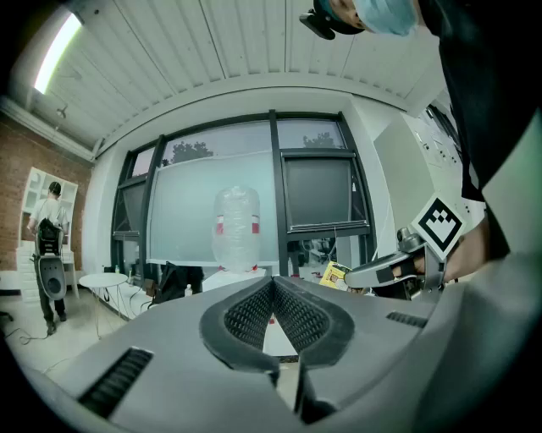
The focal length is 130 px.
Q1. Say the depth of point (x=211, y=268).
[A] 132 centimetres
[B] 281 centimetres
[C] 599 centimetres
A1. [A]

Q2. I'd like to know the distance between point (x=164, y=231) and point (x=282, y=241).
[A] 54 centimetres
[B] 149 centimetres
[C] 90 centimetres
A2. [B]

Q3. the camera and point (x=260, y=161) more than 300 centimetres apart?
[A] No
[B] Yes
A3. [A]

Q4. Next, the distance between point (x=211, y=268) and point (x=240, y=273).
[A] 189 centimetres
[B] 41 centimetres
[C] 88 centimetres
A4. [C]

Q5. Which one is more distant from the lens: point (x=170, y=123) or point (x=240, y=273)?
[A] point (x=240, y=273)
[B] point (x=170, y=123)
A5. [B]

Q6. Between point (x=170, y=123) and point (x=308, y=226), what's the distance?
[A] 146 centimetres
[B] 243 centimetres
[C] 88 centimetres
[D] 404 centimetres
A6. [B]

